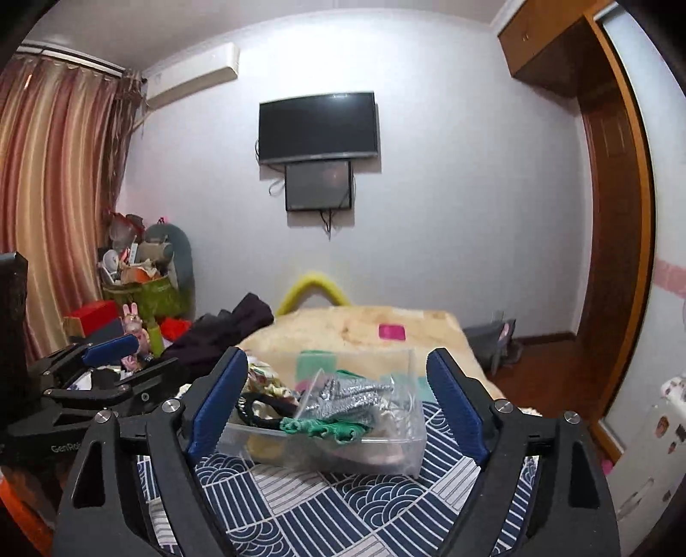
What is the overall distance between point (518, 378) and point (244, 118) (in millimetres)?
2458

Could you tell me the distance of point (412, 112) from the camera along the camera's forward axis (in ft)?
4.425

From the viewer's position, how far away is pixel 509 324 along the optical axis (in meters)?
1.382

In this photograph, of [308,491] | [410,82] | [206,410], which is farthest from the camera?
[410,82]

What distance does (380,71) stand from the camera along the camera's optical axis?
1.290 meters

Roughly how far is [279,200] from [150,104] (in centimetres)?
155.5

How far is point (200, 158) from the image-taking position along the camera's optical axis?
5.103 feet

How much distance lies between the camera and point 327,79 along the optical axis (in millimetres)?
1342

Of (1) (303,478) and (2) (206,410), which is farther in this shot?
(1) (303,478)

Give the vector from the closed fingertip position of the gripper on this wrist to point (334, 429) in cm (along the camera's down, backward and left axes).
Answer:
(9.2, -8.3, 0.2)

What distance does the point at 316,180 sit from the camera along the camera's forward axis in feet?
4.786

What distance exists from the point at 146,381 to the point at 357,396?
18.6 centimetres

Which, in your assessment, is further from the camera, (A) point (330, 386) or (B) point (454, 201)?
(B) point (454, 201)

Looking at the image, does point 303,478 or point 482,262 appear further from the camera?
point 482,262

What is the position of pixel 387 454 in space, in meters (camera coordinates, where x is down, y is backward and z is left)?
(0.163, -0.214, -0.050)

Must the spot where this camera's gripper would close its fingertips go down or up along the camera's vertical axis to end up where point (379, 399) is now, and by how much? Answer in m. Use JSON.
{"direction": "down", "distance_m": 0.072}

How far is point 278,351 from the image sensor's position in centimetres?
67.7

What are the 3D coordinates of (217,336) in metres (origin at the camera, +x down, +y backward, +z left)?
(0.181, -0.871, 0.420)

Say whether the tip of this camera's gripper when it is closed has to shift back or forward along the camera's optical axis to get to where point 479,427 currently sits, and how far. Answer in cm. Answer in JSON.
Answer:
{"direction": "back", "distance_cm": 6.2}

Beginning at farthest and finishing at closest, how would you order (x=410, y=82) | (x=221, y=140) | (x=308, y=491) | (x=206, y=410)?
(x=221, y=140) > (x=410, y=82) > (x=308, y=491) > (x=206, y=410)

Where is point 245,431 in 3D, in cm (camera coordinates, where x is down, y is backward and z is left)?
(15.1, -23.3, 9.2)

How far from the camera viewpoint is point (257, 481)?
0.772 feet

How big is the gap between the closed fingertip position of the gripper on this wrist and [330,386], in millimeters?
153

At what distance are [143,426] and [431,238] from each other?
1.649 metres

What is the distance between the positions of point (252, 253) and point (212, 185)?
56.5cm

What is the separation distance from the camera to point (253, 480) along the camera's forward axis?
0.237 meters

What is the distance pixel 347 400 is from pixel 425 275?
1.482 metres
